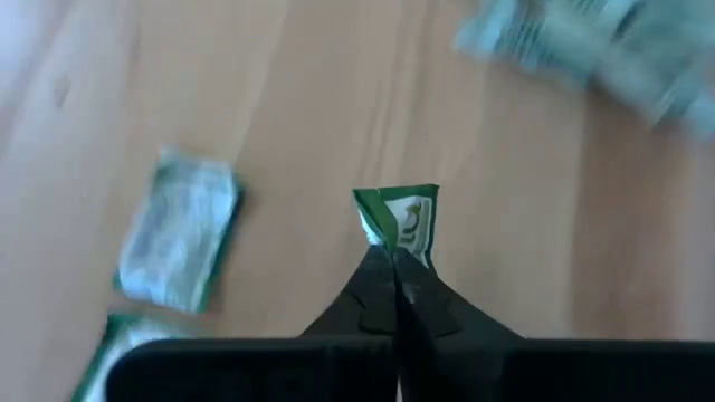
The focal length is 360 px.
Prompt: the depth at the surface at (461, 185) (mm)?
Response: about 145 millimeters

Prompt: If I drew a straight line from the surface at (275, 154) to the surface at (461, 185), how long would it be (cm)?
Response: about 7.5 centimeters

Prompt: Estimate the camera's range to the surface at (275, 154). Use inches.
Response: about 5.7 inches

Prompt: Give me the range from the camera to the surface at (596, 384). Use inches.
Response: about 1.4 inches

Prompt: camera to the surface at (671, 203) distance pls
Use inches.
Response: about 5.8 inches

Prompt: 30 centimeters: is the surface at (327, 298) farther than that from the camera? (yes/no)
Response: no

